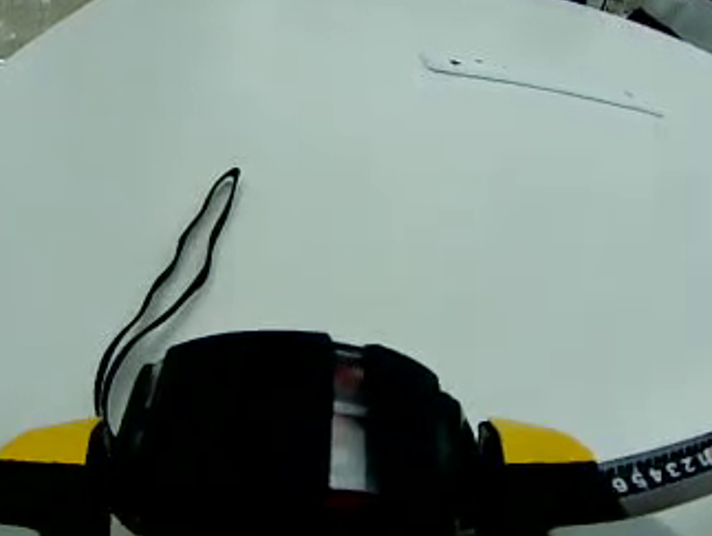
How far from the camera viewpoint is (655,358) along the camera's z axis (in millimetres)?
199

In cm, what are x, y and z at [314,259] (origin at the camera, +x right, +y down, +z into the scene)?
(-2.0, -0.4, 22.1)

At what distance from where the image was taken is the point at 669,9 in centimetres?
145.3

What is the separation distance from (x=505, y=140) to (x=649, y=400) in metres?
0.216

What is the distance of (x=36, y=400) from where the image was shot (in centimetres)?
14.6

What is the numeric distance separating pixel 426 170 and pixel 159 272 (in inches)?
6.68

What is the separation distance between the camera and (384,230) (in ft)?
0.791

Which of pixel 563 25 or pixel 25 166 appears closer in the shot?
pixel 25 166

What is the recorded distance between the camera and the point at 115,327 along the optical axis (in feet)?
0.581

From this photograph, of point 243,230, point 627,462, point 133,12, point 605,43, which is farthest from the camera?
point 605,43

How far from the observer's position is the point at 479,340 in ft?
0.653

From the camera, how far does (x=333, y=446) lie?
0.254 feet

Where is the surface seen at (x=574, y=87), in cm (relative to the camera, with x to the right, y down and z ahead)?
(23.9, -18.5, 43.2)

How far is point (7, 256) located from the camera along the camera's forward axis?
0.624 ft

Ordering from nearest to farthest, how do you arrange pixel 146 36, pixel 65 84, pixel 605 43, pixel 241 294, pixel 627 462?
pixel 627 462
pixel 241 294
pixel 65 84
pixel 146 36
pixel 605 43

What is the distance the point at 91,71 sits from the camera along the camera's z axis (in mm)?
341

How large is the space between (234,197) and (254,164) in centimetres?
3.2

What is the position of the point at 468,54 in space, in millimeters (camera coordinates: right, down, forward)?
(126, -226, 453)

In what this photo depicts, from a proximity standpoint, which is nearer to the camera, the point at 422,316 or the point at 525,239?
the point at 422,316

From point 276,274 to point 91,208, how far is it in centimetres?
11.4

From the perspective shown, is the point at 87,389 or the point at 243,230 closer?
the point at 87,389

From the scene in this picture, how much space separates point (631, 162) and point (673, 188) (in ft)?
0.145

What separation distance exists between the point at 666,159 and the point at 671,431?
0.286m
